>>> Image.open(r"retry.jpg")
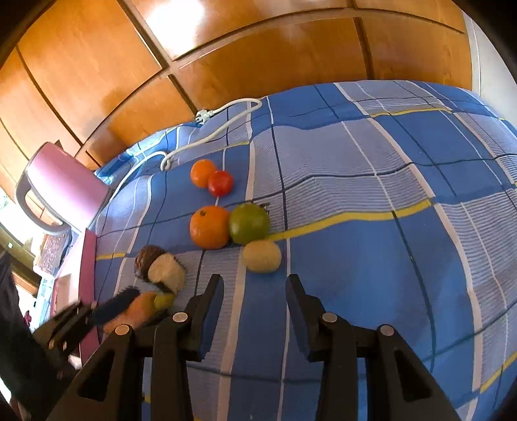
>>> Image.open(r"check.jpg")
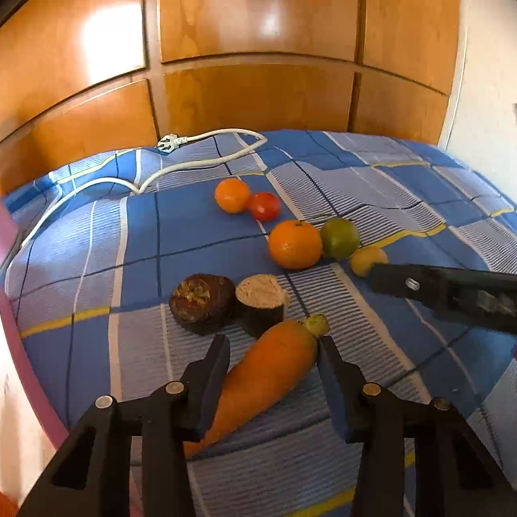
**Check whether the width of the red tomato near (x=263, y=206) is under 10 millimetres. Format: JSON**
{"value": false}

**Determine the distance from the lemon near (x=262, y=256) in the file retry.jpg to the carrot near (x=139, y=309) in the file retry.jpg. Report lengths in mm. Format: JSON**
{"value_mm": 106}

